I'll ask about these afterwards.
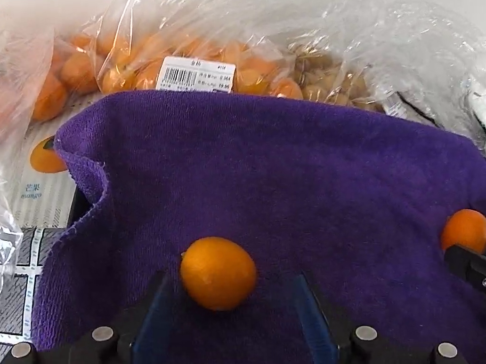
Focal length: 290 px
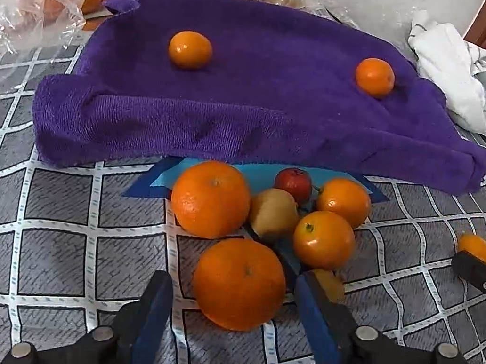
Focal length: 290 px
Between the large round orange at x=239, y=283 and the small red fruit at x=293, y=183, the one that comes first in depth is the large round orange.
